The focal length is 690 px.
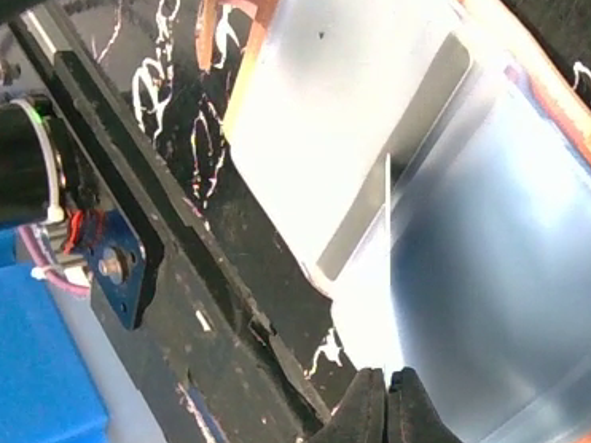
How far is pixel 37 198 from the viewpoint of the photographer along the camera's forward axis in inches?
14.60

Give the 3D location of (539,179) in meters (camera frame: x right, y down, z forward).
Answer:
(0.050, -0.009, 0.138)

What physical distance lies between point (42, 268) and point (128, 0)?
0.773 ft

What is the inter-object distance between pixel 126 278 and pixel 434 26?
244 millimetres

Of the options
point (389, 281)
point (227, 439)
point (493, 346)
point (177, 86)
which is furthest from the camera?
point (227, 439)

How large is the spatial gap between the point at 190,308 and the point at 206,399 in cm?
4.5

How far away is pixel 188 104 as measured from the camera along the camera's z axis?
0.27 meters

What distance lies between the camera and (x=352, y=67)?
0.580 ft

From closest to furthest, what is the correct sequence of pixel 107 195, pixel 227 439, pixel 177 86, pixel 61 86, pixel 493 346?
pixel 493 346
pixel 177 86
pixel 227 439
pixel 107 195
pixel 61 86

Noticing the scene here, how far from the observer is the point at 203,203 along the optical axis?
280 mm

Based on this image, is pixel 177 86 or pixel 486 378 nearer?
pixel 486 378

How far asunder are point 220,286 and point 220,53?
0.349 feet

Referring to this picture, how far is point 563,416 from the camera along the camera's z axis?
0.473 ft

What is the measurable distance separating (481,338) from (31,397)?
0.36 m

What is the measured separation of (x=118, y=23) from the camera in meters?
0.30

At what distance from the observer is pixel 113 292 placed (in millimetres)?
377

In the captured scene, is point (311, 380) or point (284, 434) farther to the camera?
point (284, 434)

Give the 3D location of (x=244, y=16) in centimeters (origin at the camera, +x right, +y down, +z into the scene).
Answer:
(-1.5, -6.3, 22.6)

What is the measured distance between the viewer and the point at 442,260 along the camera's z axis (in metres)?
0.17

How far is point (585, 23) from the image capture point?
0.428 ft

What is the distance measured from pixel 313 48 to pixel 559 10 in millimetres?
72

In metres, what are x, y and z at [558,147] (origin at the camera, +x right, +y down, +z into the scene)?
(0.052, -0.015, 0.133)

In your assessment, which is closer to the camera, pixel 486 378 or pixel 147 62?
pixel 486 378
